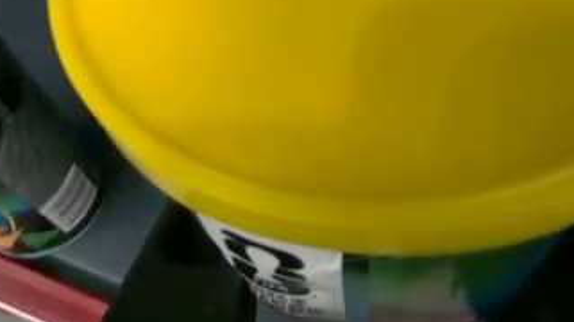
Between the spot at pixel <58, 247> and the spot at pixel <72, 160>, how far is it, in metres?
The direct distance between the spot at pixel <72, 160> and the spot at pixel <58, 247> works out to 0.047 m.
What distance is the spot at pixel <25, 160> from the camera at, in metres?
The range from the camera to the spot at pixel <25, 160> is 0.234 m.
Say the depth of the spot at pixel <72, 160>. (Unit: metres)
The estimated depth of the spot at pixel <72, 160> from the camera is 0.266 m.
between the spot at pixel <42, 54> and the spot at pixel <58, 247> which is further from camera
Of the pair the spot at pixel <42, 54> and the spot at pixel <58, 247>, the one farther out is the spot at pixel <42, 54>.
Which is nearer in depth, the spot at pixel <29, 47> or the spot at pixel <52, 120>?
Between the spot at pixel <52, 120> and the spot at pixel <29, 47>, the nearer to the camera turns out to be the spot at pixel <52, 120>.
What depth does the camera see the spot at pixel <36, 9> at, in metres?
The camera is separated from the spot at pixel <36, 9> by 0.345 m.
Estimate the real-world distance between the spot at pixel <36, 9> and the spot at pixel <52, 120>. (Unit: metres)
Between the spot at pixel <36, 9> and the spot at pixel <52, 120>, the distance is 0.128 m.
